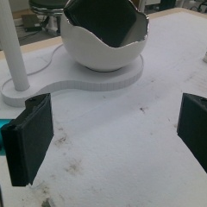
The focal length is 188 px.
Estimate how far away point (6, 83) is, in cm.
27.4
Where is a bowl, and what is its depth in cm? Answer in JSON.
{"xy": [102, 47], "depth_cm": 24.7}
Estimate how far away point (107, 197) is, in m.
0.174
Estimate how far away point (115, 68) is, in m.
0.288
